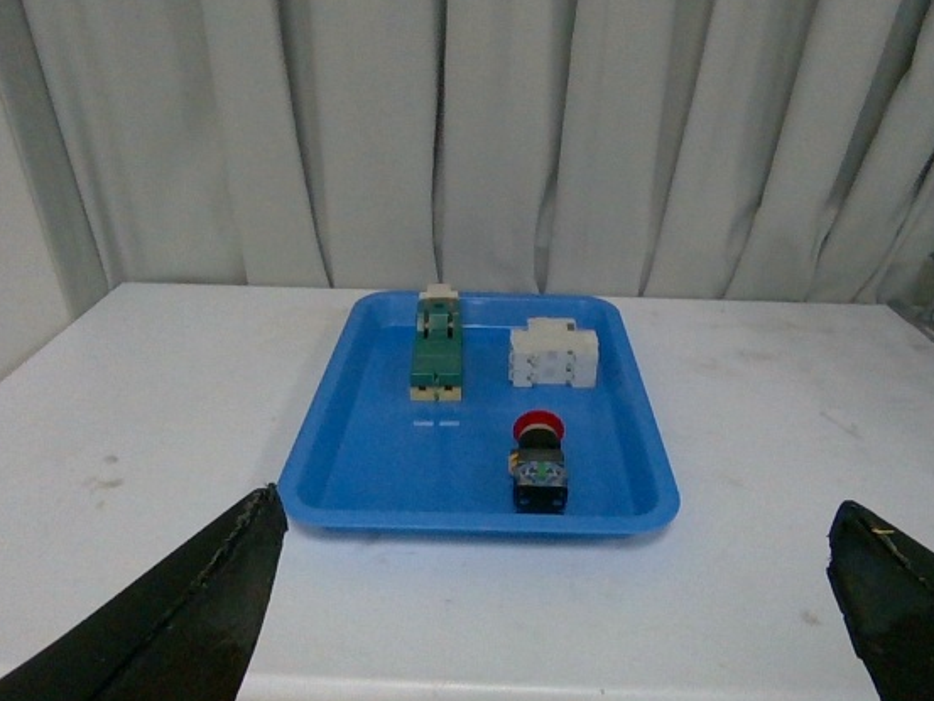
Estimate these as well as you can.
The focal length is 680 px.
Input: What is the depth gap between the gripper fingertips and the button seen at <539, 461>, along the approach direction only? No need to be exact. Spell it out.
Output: Twenty-nine centimetres.
